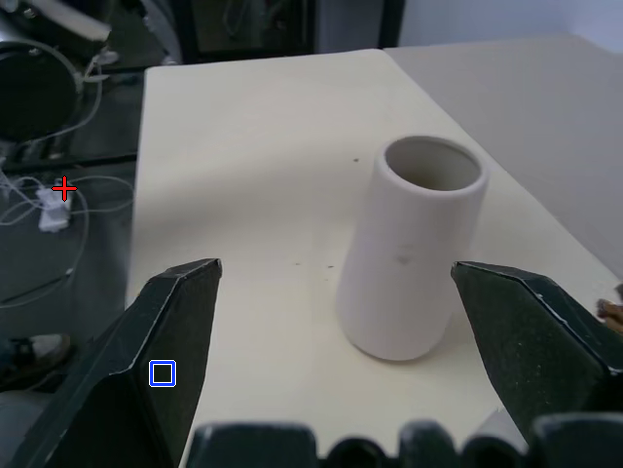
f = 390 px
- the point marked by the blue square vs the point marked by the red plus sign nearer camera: The point marked by the blue square.
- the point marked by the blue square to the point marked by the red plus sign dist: 1549mm.
